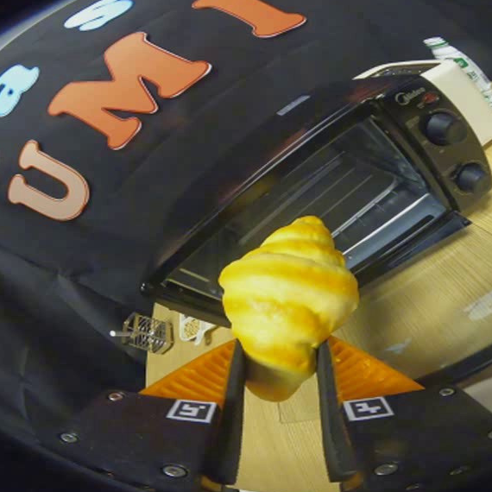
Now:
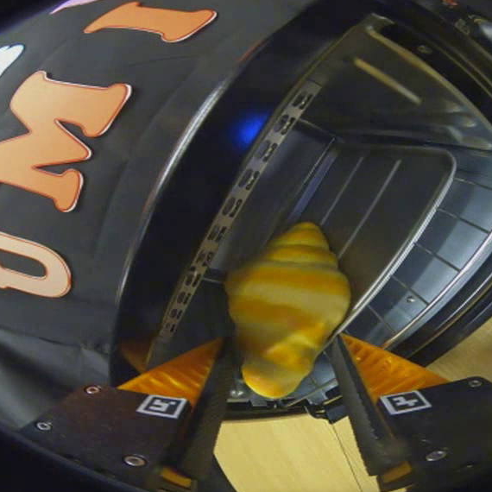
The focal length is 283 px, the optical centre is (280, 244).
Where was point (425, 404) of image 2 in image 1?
on the gripper
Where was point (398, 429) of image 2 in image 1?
on the gripper
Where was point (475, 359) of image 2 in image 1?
[382, 307]
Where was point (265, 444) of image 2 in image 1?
hidden
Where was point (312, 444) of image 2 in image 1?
hidden
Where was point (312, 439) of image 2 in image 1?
hidden
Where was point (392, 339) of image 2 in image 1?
hidden
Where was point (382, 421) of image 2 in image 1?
on the gripper
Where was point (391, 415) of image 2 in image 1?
on the gripper
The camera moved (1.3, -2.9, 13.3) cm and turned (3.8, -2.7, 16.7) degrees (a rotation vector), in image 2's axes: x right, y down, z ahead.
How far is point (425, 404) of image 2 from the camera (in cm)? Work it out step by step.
Match in image 1: it moves with the camera, so can't triangulate
Estimated depth ≈ 6.4 cm
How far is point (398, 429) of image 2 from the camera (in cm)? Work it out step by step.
Match in image 1: it moves with the camera, so can't triangulate
Estimated depth ≈ 5.6 cm
